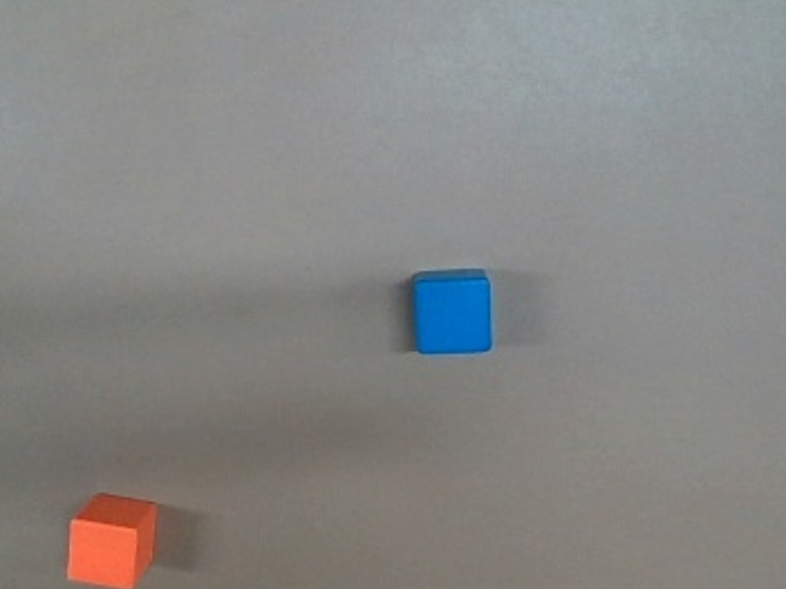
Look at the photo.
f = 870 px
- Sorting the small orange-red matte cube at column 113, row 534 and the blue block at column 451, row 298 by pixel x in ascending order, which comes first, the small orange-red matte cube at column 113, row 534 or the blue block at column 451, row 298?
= the small orange-red matte cube
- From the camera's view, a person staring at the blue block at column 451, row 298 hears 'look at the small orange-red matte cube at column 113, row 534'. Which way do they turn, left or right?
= left
